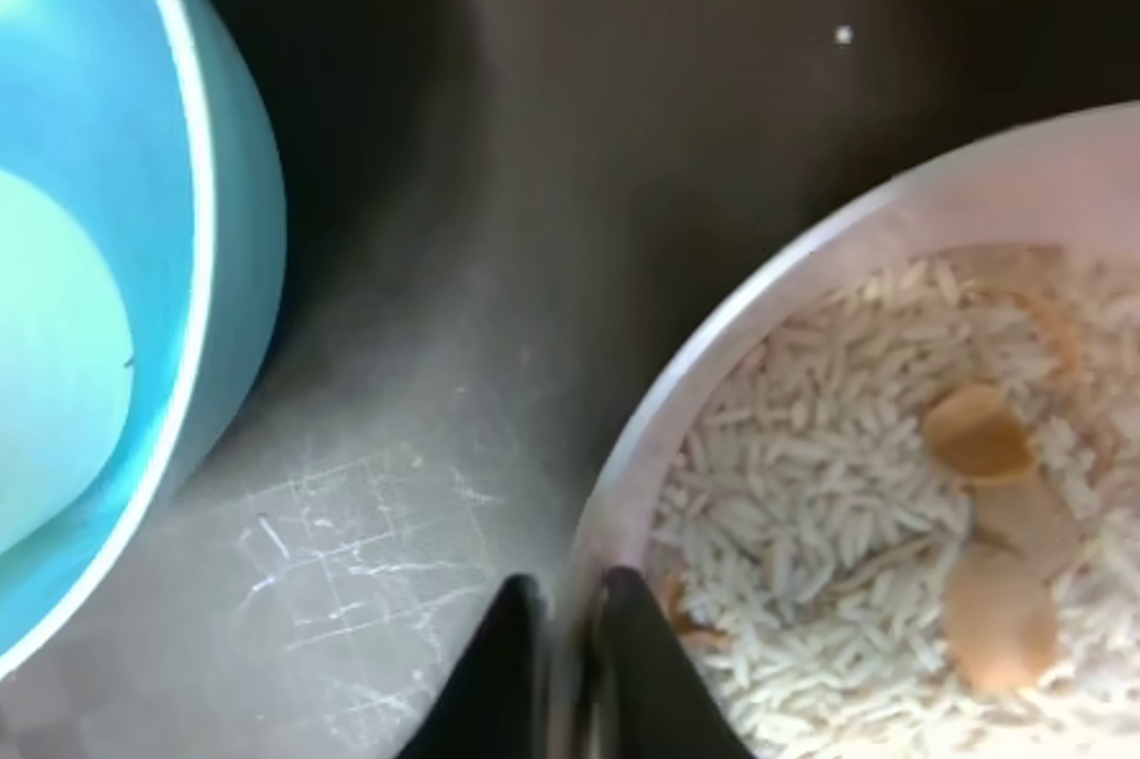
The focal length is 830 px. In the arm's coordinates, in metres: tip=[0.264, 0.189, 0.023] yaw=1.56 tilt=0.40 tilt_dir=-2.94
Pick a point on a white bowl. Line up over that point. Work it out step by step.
White bowl: at (1026, 160)
Going straight down, the gripper lands at: (575, 559)
Error right in the picture: about 0.056 m
Error up in the picture: about 0.057 m
Picture right, in the arm's axes = (cos(yaw), sin(yaw)) = (cos(1.56), sin(1.56)) = (0.011, 1.000)
Picture up, in the arm's axes = (-sin(yaw), cos(yaw)) = (-1.000, 0.011)
Move = error right * picture right + error up * picture up = 0.056 * (0.011, 1.000) + 0.057 * (-1.000, 0.011) = (-0.056, 0.057) m
Target = tip + move = (0.264, 0.189) + (-0.056, 0.057) = (0.208, 0.246) m
Length of the move = sqrt((-0.056)^2 + 0.057^2) = 0.080 m
Lined up to begin with (within 0.02 m)? 0.080 >= 0.02, so no
